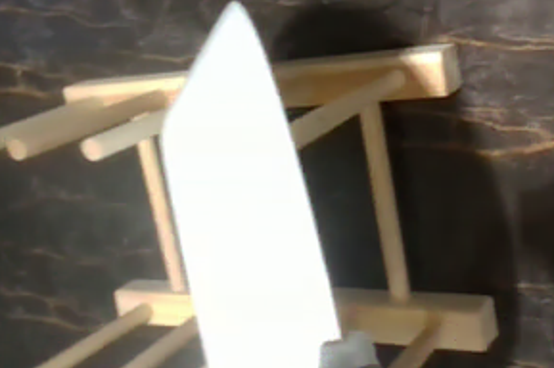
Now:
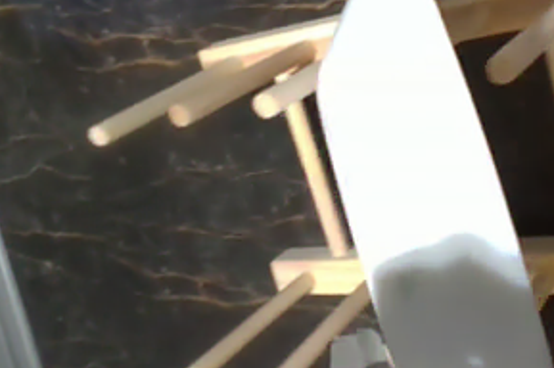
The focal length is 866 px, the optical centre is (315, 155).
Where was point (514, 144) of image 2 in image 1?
[335, 203]
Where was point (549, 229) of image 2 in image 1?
[358, 282]
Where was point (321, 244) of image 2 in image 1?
[162, 278]
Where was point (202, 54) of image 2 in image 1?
[66, 91]
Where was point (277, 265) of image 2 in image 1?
[120, 294]
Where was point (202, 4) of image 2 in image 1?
[73, 45]
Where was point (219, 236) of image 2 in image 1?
[73, 262]
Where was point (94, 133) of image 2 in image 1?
out of view
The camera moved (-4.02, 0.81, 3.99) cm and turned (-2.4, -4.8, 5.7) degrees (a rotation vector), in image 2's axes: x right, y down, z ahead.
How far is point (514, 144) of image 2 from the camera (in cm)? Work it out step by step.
In image 1: (335, 203)
Lens distortion: small
Without the rotation = (335, 203) rotated by (2.4, 4.8, -5.7) degrees = (411, 161)
Parallax in x = 411 - 514 = -103 px
Pixels from centre = 411 - 315 = 96 px
Depth = (focal length * move right - pixels from centre * move ahead) / parallax = (866 * (-4.02) - 96 * 3.99) / (-103) = (-3481.32 - 383.04) / (-103) = -3864.36 / (-103) = 37.5 cm
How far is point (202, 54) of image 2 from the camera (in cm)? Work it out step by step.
In image 1: (66, 91)
Lens distortion: small
Without the rotation = (66, 91) rotated by (2.4, 4.8, -5.7) degrees = (135, 77)
Parallax in x = 135 - 202 = -67 px
Pixels from centre = 135 - 315 = -180 px
Depth = (focal length * move right - pixels from centre * move ahead) / parallax = (866 * (-4.02) - (-180) * 3.99) / (-67) = (-3481.32 - (-718.2)) / (-67) = -2763.12 / (-67) = 41.2 cm
